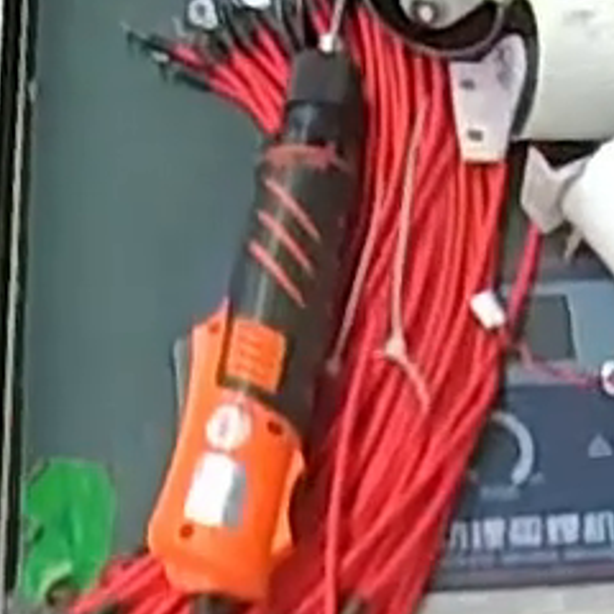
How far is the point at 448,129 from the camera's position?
2.291 feet

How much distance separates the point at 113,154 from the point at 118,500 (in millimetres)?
152

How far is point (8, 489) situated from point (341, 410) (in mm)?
135

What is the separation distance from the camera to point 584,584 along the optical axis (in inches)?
24.79

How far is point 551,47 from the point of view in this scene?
0.653 m

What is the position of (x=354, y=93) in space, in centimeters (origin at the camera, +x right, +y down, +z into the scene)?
(2.0, -8.9, 67.2)

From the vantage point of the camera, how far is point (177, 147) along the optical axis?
0.699 meters

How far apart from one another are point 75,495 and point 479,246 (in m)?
0.196

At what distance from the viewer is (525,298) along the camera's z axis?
2.208ft

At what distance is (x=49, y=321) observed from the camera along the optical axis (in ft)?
2.176

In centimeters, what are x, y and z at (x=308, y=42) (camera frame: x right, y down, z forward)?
(0.1, -11.5, 70.1)

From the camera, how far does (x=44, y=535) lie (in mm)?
626

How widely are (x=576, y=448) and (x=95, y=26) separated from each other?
28.4 centimetres

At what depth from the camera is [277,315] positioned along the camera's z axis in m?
0.611

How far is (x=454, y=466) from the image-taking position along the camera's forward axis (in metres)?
0.641

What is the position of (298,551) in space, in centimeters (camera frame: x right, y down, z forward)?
(-0.3, 8.9, 59.3)

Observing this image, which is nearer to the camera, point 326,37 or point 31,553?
point 31,553

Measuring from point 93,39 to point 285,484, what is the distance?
24.4 cm

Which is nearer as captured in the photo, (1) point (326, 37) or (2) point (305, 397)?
(2) point (305, 397)

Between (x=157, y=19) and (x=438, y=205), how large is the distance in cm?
16.0

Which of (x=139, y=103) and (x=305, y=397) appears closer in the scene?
(x=305, y=397)
